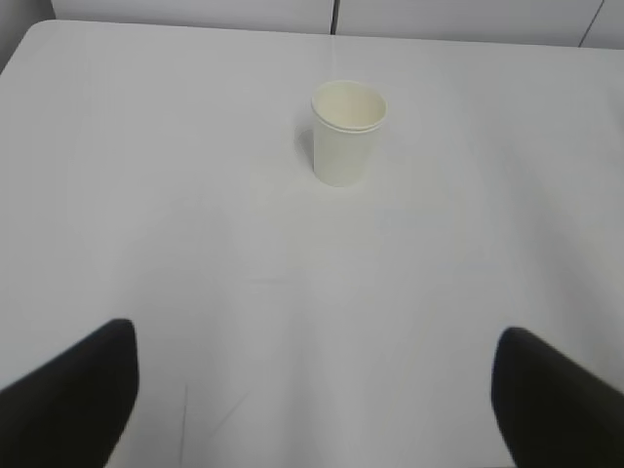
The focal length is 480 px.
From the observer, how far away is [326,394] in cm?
33.9

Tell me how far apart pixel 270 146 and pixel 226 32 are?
0.780 ft

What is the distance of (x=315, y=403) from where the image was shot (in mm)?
334

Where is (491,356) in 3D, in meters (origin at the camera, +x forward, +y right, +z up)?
(0.371, 0.138, -0.106)

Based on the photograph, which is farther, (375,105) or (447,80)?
(447,80)

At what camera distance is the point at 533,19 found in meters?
0.687

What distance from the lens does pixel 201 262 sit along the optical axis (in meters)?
0.401

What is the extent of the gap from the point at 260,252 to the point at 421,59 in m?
0.388

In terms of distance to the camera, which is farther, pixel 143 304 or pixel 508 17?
pixel 508 17

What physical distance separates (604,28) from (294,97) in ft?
1.583

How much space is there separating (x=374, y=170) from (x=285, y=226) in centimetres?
12.3

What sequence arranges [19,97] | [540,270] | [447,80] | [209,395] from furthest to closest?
[447,80] → [19,97] → [540,270] → [209,395]

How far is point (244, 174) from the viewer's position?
0.476m

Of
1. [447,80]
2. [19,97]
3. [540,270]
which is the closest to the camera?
[540,270]

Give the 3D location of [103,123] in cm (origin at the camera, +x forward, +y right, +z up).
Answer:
(50.6, -21.8, 9.9)

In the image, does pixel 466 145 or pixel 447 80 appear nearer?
pixel 466 145

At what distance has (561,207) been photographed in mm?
485

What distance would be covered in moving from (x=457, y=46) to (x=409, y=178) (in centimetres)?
29.4

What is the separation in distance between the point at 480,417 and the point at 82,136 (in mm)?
441

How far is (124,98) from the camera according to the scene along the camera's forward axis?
536 mm

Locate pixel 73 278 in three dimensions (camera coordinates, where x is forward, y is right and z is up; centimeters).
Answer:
(38.1, -18.8, -4.7)

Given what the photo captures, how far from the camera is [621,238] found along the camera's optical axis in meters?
0.464

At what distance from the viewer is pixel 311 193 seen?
1.531 ft
